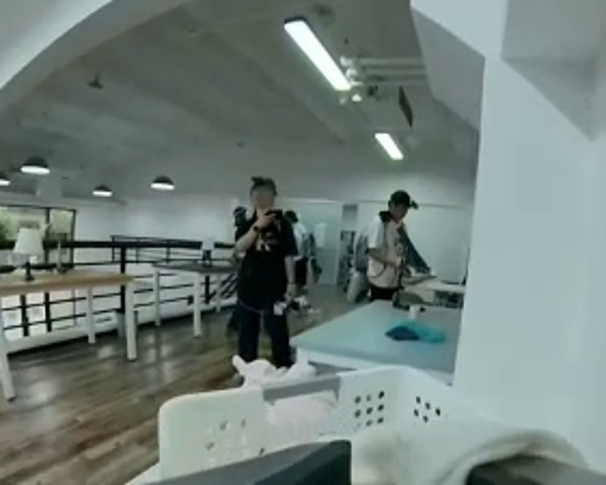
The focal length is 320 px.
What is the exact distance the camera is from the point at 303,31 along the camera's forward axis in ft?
8.184

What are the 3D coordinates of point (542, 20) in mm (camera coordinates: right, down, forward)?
(319, -345, 355)

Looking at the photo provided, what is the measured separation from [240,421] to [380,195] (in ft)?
16.573

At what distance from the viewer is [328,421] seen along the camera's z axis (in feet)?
0.971

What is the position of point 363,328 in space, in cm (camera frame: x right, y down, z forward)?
(25.1, 37.1, 135.7)

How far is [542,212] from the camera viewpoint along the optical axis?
1.398 feet

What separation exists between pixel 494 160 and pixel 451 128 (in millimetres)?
4370

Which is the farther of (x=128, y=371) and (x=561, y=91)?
(x=128, y=371)

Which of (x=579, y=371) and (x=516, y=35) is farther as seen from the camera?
(x=516, y=35)

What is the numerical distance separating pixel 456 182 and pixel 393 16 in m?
2.864

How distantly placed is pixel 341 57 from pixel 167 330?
3.429 metres

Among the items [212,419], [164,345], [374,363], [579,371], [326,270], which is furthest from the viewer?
[326,270]

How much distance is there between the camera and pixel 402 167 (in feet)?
16.450

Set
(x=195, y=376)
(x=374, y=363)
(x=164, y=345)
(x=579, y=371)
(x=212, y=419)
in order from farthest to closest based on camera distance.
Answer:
(x=164, y=345)
(x=195, y=376)
(x=374, y=363)
(x=579, y=371)
(x=212, y=419)

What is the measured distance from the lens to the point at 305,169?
5521mm

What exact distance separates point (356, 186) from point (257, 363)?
479.4 centimetres

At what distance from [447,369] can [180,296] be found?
13.505 feet

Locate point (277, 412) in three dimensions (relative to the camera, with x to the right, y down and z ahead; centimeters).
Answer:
(-3.0, 15.4, 28.0)

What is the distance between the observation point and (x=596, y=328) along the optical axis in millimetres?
313

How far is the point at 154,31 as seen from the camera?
318.3 centimetres

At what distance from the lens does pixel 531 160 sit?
44.1 cm

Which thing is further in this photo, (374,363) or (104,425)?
(104,425)

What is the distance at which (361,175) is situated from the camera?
5.206 m
